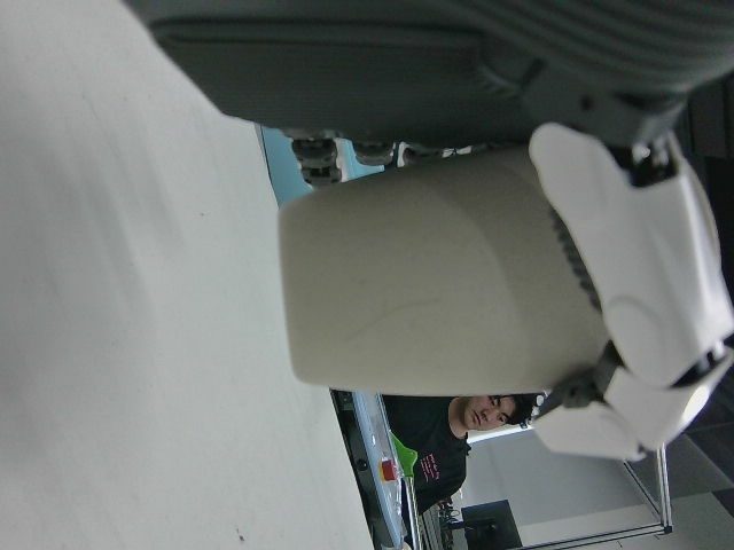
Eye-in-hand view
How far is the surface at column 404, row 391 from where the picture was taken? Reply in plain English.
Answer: The surface at column 404, row 391 appears at a camera distance of 13.1 cm.
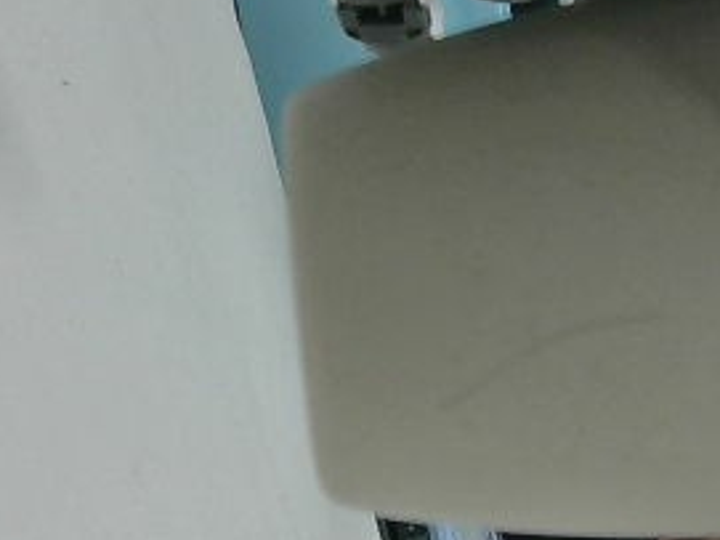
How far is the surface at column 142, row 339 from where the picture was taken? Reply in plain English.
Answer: The surface at column 142, row 339 appears at a camera distance of 38.5 cm.
